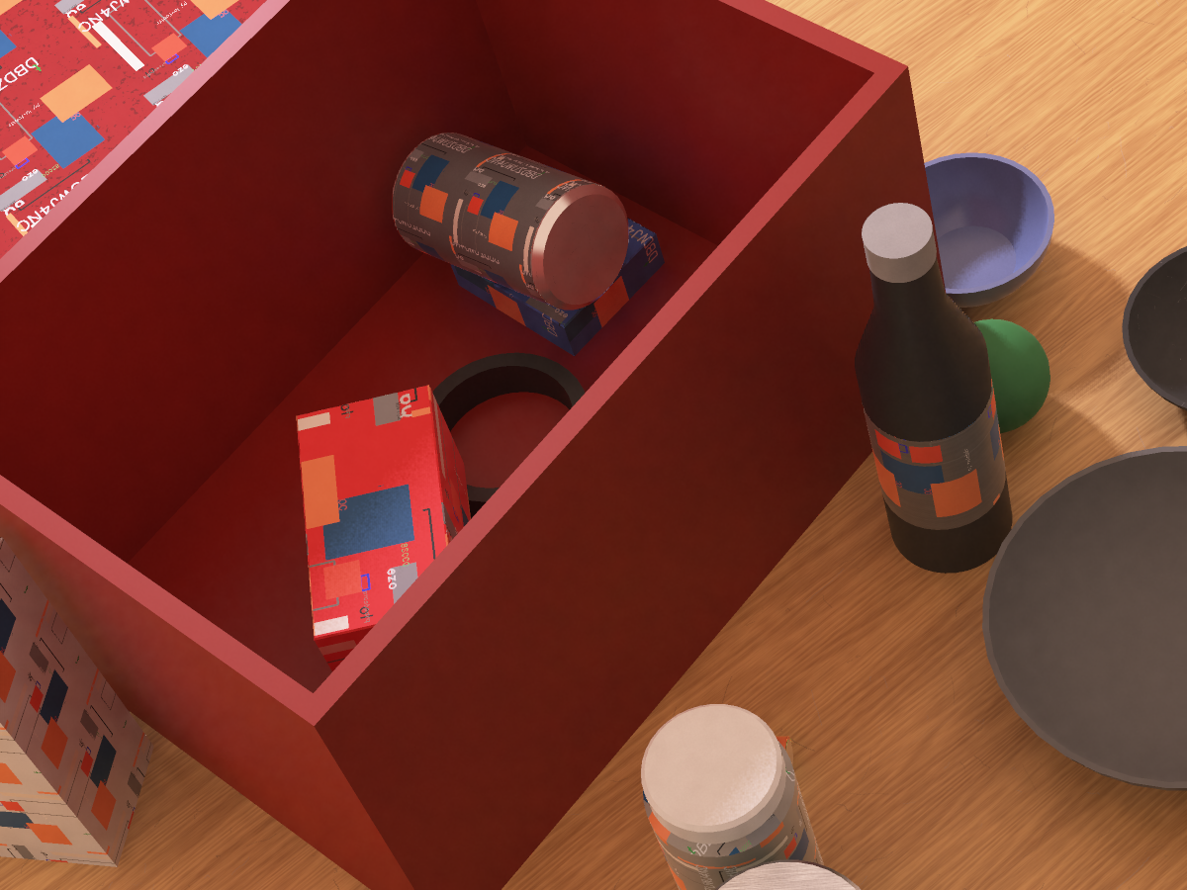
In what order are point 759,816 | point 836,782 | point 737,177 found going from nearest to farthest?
point 759,816
point 836,782
point 737,177

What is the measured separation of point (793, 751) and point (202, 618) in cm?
31.0

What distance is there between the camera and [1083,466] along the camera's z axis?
132.7 cm

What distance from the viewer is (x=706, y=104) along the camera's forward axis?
133.7cm

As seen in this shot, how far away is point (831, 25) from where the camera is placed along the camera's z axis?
5.008 ft

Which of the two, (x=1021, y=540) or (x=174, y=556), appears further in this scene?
(x=174, y=556)

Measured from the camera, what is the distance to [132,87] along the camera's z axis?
8.397 ft

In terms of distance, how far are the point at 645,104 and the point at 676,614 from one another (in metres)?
0.278

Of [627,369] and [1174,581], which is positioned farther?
[1174,581]

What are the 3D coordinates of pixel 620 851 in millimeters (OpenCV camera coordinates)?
(13, 191, 1262)

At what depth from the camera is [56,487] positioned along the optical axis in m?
1.342

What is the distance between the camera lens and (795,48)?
1.237m

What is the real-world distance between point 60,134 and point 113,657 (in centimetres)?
135.8

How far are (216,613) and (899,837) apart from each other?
0.377 metres

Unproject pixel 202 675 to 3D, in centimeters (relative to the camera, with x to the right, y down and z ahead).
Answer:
(-16.8, 9.9, 115.6)

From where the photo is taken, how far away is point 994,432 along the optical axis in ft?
4.080

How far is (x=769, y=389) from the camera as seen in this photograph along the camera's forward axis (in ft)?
4.075
